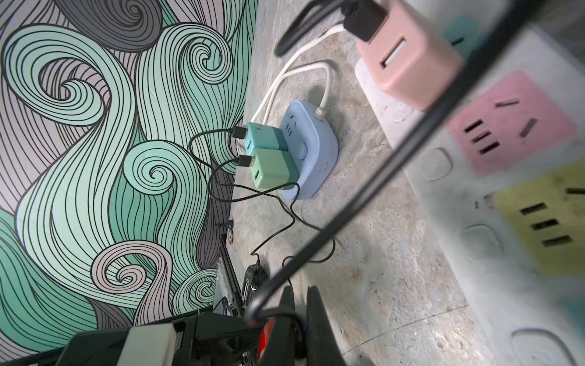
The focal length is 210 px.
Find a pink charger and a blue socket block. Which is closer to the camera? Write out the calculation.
Pink charger: pixel (413, 61), depth ≈ 8.3 cm
Blue socket block: pixel (265, 136), depth ≈ 24.6 cm
Depths: 8.3 < 24.6
Answer: pink charger
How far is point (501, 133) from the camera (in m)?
0.094
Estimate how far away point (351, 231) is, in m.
0.196
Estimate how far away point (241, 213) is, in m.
0.507
